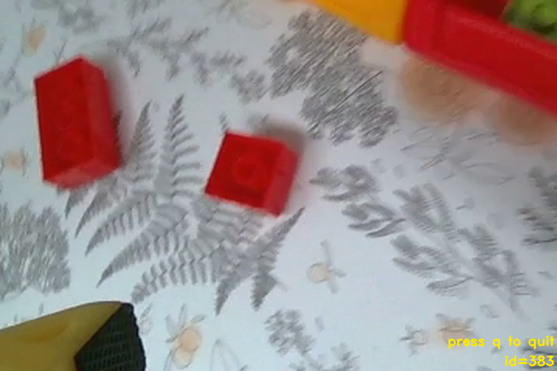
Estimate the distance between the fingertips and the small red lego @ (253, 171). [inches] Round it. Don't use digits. seven inches
